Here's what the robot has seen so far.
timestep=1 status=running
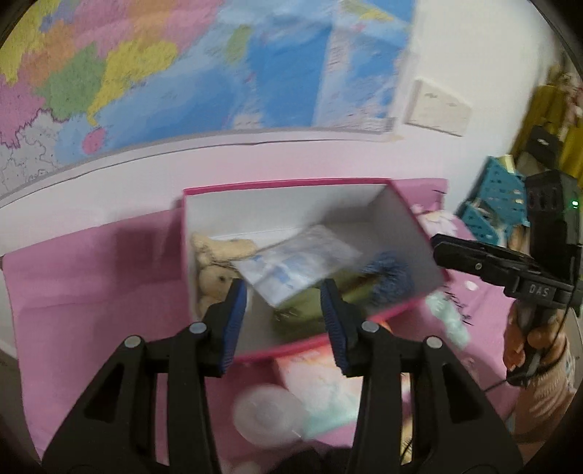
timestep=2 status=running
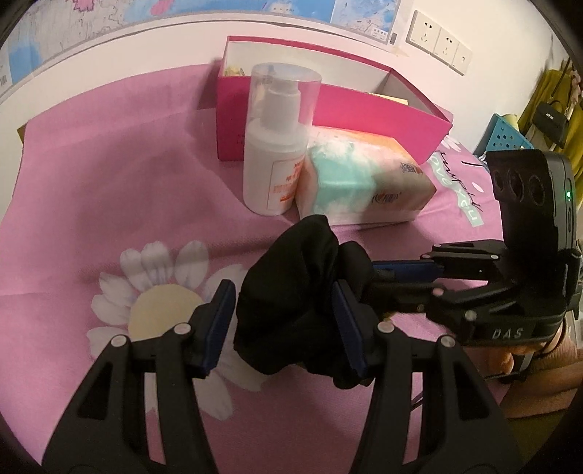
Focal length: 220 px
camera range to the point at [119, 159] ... 199 millimetres.
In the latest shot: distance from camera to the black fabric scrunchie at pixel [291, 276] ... 110 millimetres.
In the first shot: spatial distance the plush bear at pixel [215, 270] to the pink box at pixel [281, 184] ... 122 millimetres.
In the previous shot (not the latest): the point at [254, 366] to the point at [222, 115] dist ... 274 millimetres.
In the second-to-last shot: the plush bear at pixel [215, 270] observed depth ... 227 millimetres.
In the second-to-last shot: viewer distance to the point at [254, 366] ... 204 millimetres.
